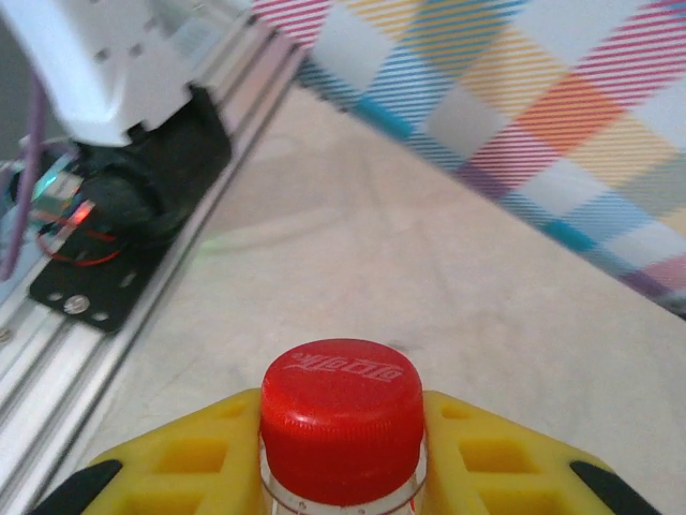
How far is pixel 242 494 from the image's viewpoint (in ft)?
0.217

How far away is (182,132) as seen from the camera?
25.3cm

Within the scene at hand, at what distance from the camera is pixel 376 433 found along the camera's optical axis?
6.7cm

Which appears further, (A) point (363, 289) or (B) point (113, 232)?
(A) point (363, 289)

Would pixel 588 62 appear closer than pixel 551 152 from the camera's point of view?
Yes

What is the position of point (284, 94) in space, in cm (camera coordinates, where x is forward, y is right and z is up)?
(49.4, -6.3, 19.3)

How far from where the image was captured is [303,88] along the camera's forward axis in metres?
0.513

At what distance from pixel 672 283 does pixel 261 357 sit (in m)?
0.691

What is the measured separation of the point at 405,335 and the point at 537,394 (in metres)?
0.178

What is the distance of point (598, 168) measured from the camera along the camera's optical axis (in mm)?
547

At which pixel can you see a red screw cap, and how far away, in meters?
(341, 400), 0.071 meters

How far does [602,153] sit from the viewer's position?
527 millimetres

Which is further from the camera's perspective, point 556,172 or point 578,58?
point 556,172

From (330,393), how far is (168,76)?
0.228m

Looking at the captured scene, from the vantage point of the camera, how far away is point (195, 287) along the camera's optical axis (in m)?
0.366

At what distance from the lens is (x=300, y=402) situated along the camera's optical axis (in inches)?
2.85

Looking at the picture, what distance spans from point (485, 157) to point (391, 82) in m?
0.169

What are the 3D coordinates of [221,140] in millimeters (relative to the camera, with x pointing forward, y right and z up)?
(281, -78, 79)
